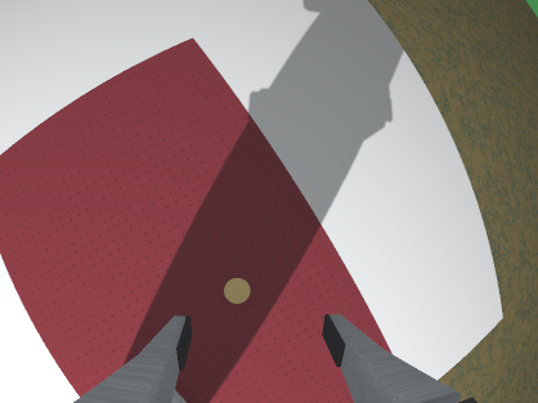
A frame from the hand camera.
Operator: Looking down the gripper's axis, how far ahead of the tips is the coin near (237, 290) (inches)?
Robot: Still 5.2 inches.
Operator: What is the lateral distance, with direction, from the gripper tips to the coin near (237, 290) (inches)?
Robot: Approximately 0.4 inches left.
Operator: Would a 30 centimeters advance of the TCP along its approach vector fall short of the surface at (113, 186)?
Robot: no
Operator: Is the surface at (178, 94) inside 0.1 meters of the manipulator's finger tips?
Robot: no
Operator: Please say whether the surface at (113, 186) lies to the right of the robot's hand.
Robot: no
